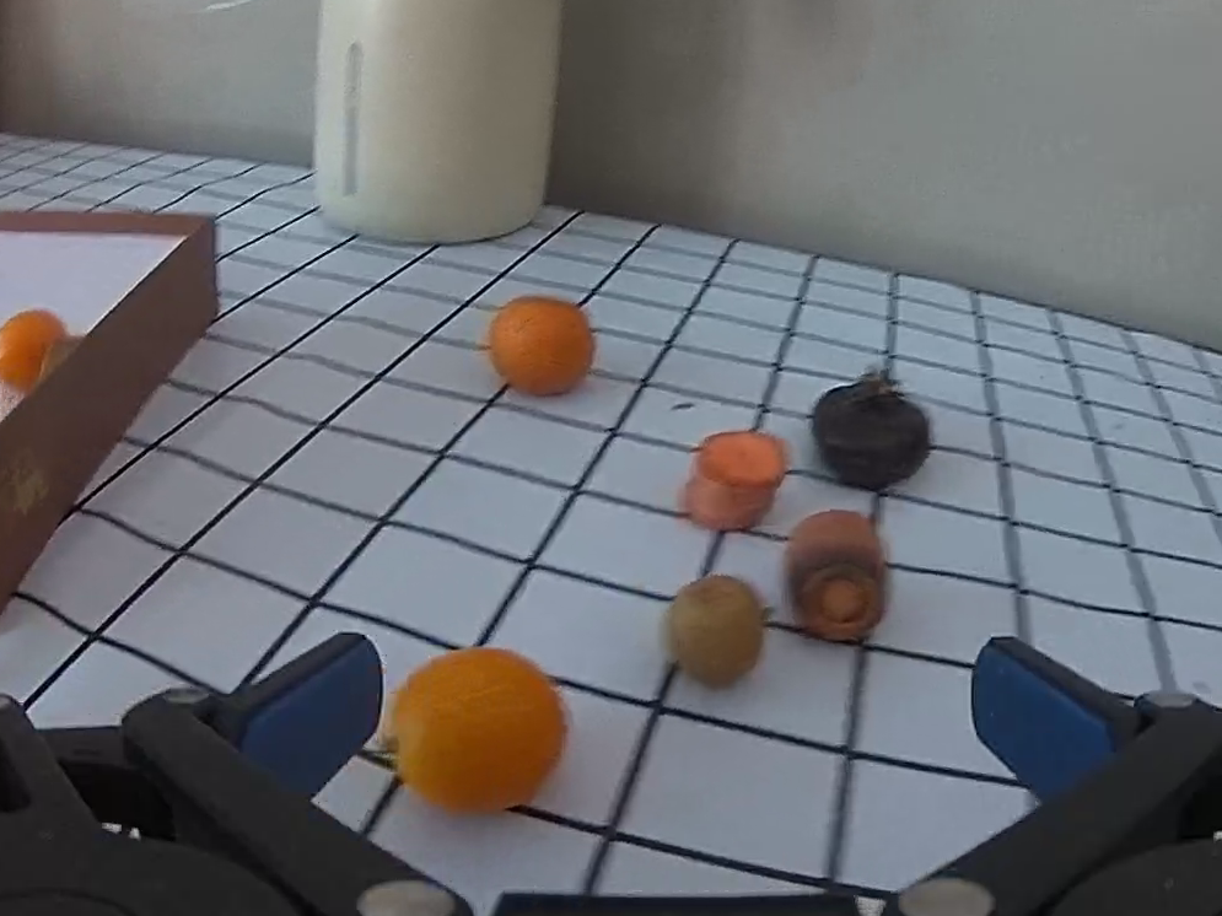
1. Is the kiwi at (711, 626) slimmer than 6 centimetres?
yes
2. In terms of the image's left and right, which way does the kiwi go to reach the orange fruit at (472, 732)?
left
